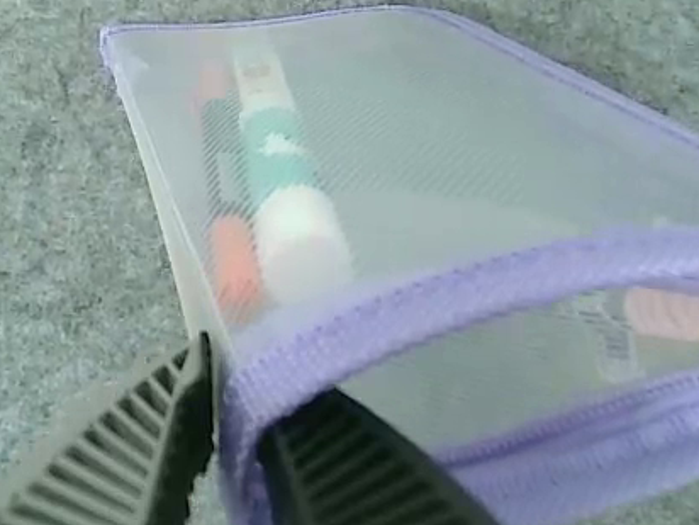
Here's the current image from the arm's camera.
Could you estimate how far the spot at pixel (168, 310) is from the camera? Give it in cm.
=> 27.5 centimetres.
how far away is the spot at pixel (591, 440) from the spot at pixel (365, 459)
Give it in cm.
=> 6.4 centimetres.
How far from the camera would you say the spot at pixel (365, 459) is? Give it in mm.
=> 101 millimetres.
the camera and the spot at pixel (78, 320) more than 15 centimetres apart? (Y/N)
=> Y.
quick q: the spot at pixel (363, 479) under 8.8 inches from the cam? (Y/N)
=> Y.
